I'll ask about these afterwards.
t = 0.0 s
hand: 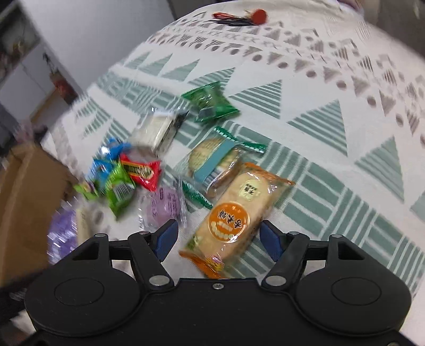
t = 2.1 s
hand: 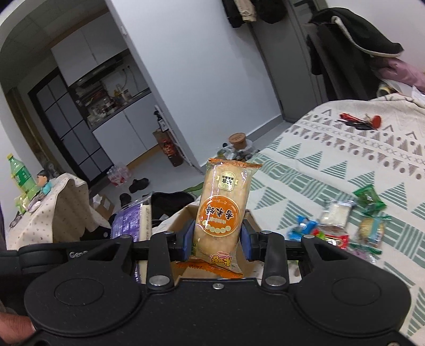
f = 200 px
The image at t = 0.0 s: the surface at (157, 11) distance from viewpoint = 109 cm
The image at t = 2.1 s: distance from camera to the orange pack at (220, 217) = 13 cm
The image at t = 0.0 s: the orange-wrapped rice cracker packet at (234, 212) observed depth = 14 cm
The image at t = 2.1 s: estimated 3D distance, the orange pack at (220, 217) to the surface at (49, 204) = 60 cm
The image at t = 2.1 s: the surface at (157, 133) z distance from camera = 214 cm
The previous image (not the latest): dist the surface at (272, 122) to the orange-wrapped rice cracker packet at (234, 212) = 12 cm
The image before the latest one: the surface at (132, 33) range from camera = 108 cm
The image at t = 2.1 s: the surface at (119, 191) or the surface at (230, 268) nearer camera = the surface at (230, 268)
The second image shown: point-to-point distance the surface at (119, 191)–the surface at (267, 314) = 235 cm
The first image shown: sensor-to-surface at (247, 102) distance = 23 cm
